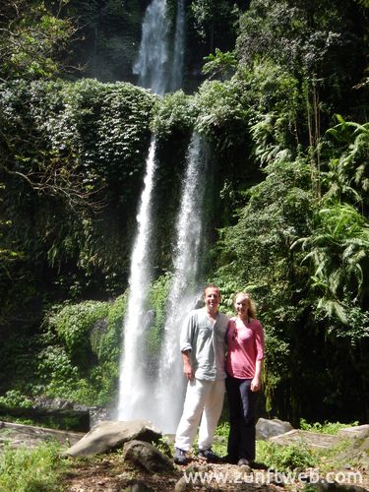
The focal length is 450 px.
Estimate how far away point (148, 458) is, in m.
3.396
